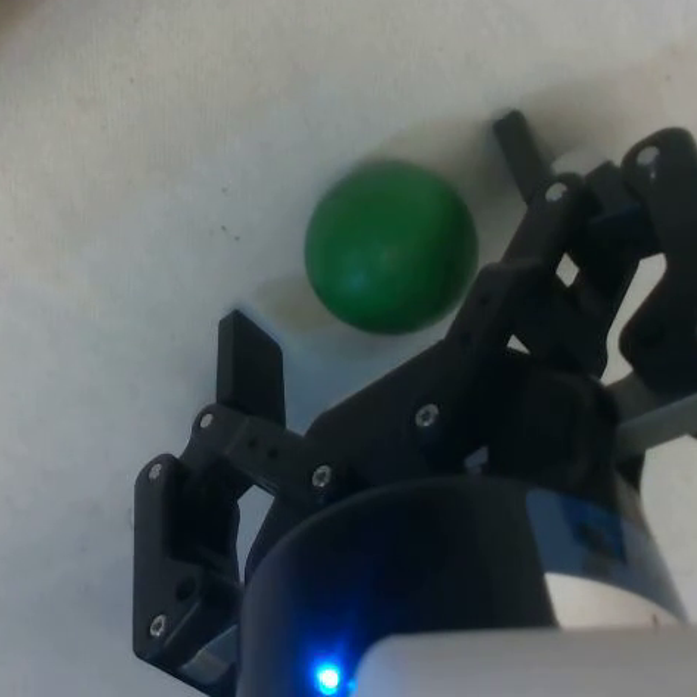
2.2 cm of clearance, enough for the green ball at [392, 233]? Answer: no
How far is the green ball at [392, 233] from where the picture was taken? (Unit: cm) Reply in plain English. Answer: The green ball at [392, 233] is at a depth of 21.0 cm.
